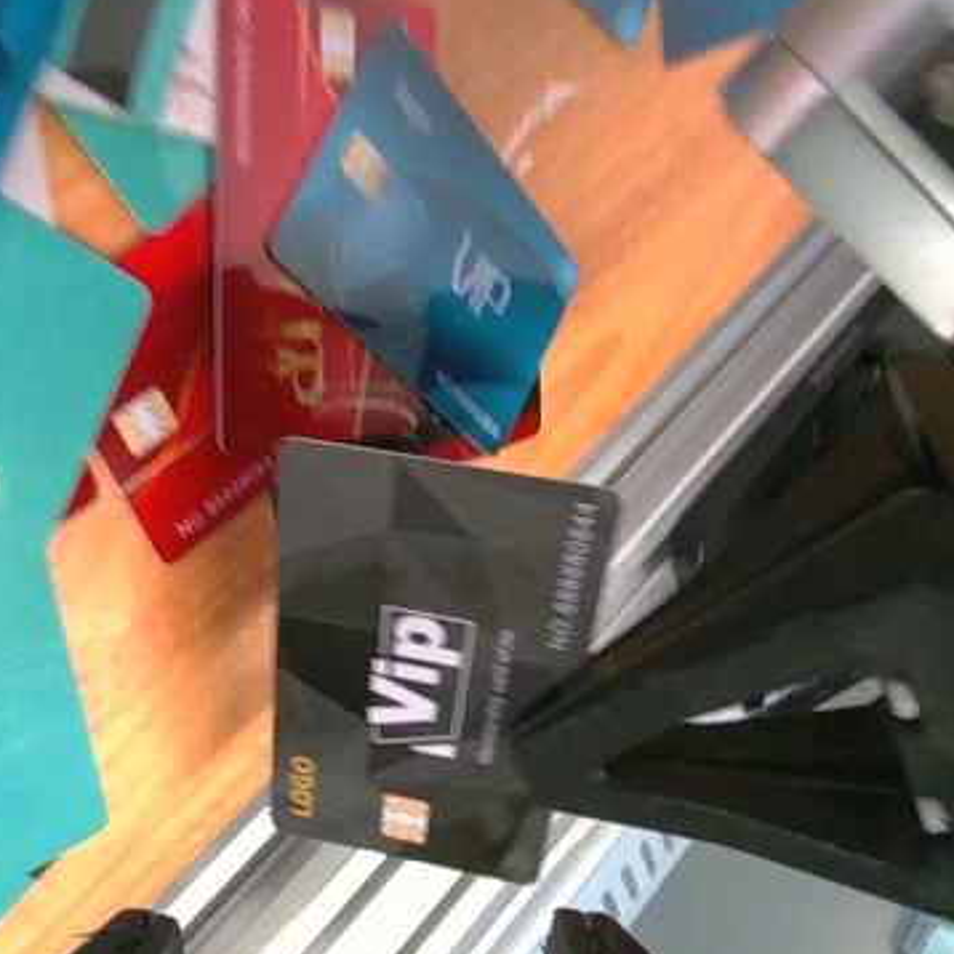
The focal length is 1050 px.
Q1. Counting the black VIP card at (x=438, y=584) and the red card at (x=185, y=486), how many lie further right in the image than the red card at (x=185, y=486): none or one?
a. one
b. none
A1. a. one

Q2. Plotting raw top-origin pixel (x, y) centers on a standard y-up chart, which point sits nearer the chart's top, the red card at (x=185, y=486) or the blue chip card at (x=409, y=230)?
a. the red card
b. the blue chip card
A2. a. the red card

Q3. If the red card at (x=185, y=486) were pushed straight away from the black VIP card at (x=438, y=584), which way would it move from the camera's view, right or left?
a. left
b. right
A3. a. left

